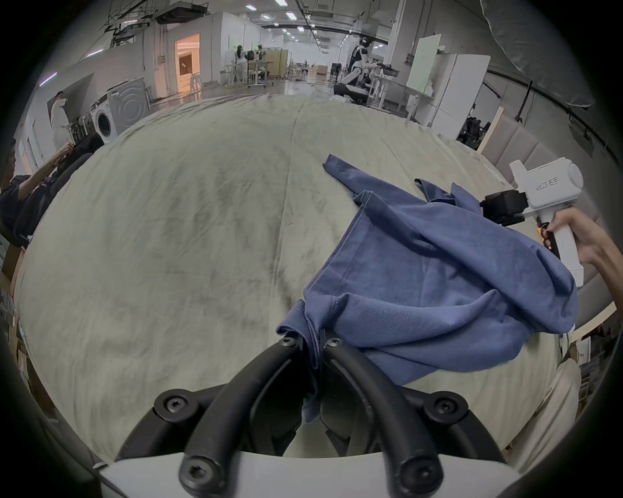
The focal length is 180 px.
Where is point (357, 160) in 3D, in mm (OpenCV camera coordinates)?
(81, -158, 295)

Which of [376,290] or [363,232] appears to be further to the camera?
[363,232]

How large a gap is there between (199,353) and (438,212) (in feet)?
0.964

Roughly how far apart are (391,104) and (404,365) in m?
5.663

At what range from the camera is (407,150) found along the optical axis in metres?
0.386

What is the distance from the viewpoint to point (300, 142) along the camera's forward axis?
0.309 m

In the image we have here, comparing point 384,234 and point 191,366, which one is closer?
point 191,366

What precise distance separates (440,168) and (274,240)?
17.92 inches

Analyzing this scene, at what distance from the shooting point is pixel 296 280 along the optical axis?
0.512ft

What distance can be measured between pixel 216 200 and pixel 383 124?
0.608 m

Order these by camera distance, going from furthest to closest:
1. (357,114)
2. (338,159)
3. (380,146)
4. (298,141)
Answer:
(357,114) > (380,146) > (298,141) > (338,159)

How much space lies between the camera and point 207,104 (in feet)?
1.686

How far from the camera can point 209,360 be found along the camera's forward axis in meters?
0.109

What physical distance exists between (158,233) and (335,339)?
210mm

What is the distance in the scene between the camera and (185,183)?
0.695 ft

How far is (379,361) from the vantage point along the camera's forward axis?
119 mm

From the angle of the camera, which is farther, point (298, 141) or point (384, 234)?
point (298, 141)

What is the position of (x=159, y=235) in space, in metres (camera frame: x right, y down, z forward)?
(-0.170, -0.017, 0.161)

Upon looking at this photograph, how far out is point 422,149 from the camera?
1.389 ft

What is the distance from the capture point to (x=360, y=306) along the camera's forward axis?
4.70 inches

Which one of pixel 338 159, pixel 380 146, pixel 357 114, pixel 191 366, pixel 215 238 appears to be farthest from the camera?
pixel 357 114

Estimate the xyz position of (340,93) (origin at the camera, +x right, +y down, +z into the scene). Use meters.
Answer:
(0.557, -3.049, 2.736)

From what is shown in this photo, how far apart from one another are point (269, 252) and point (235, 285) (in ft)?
0.143
